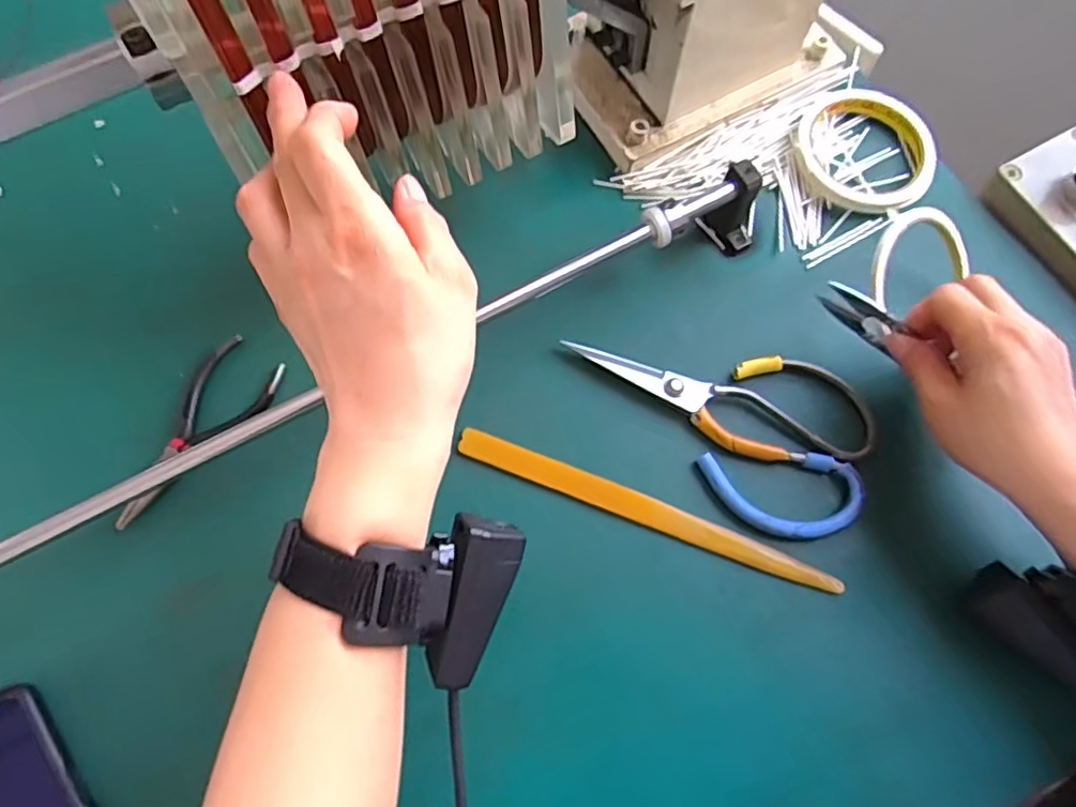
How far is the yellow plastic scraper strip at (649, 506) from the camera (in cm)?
37.8
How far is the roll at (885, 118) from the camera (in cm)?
44.2
